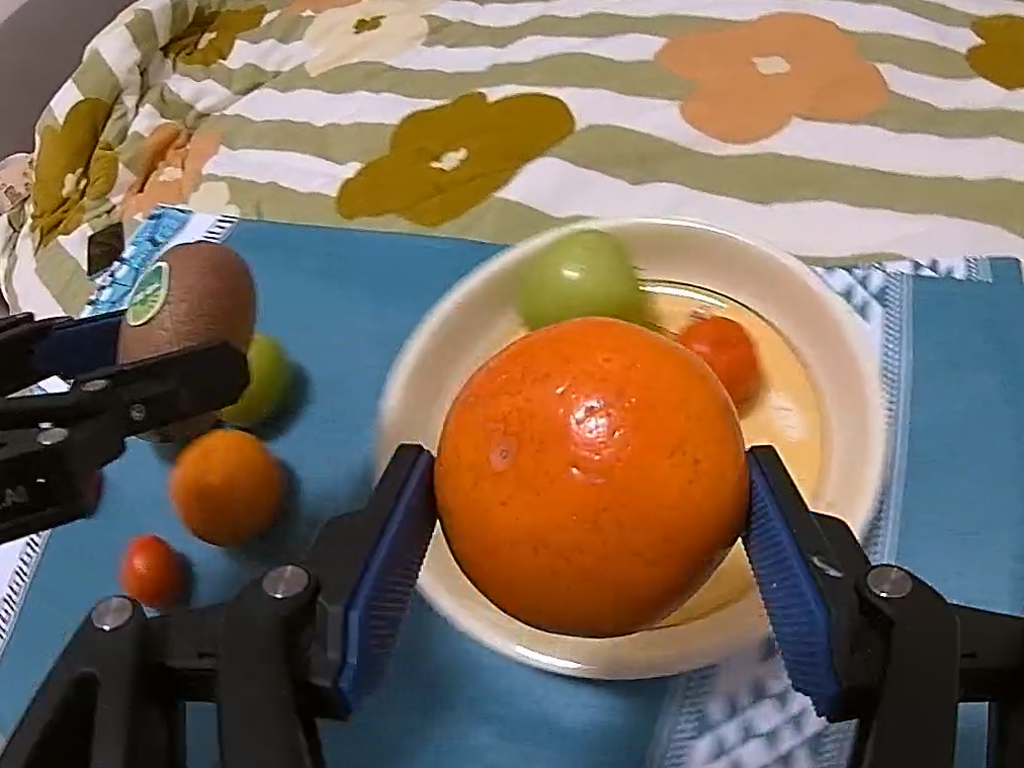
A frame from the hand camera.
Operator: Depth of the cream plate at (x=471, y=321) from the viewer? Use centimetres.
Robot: About 28.4 centimetres
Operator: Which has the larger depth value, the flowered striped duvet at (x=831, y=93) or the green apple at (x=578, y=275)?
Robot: The flowered striped duvet
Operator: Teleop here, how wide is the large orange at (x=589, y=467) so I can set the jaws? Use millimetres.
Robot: About 57 millimetres
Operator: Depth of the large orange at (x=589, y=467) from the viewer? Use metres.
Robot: About 0.095 metres
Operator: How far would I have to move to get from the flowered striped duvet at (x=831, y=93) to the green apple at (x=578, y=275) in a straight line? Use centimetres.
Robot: About 54.9 centimetres
